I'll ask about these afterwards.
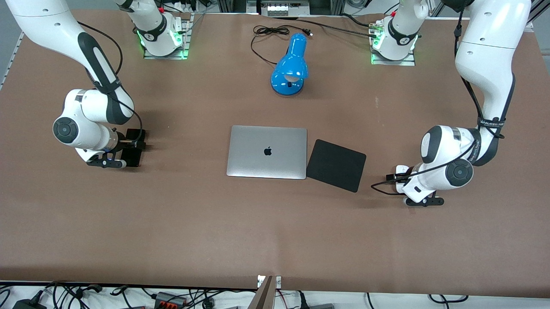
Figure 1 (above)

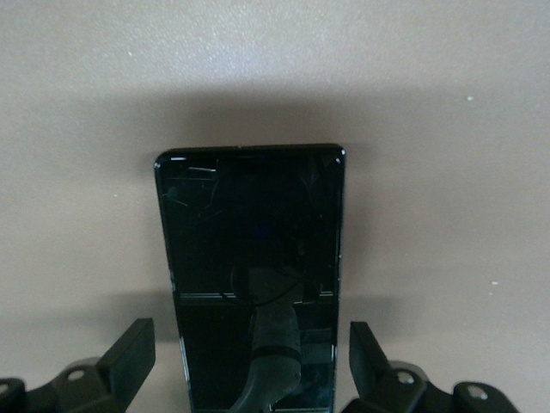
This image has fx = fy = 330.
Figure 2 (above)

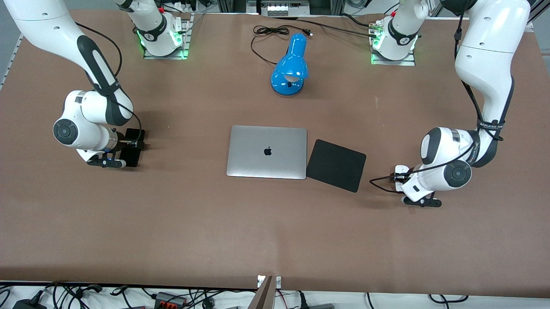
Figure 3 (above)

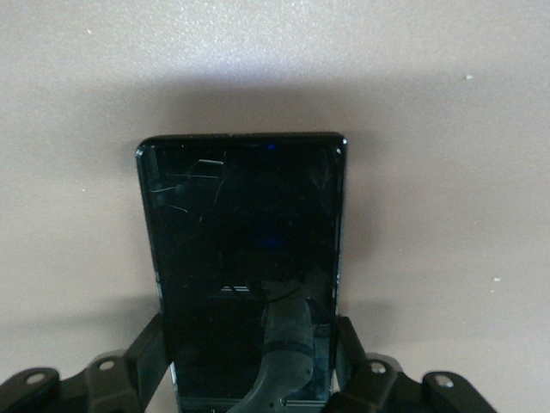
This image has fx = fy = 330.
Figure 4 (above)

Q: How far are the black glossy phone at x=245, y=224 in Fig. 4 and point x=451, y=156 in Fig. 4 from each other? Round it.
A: 8 centimetres
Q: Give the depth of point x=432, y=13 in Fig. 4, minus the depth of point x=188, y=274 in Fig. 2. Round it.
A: -3 centimetres
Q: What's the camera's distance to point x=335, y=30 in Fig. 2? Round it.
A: 11 centimetres
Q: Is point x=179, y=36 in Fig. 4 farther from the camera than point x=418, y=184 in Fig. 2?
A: no
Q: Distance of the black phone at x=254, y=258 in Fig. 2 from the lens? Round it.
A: 13 centimetres
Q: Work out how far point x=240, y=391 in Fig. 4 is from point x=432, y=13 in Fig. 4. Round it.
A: 16 centimetres
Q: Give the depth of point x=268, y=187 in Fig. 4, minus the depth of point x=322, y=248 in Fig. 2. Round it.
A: -2 centimetres
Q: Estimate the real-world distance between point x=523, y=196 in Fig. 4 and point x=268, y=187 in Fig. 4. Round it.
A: 10 centimetres
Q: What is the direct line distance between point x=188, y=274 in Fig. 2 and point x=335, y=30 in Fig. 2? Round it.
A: 11 centimetres
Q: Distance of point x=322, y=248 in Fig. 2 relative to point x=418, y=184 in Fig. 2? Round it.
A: 5 centimetres
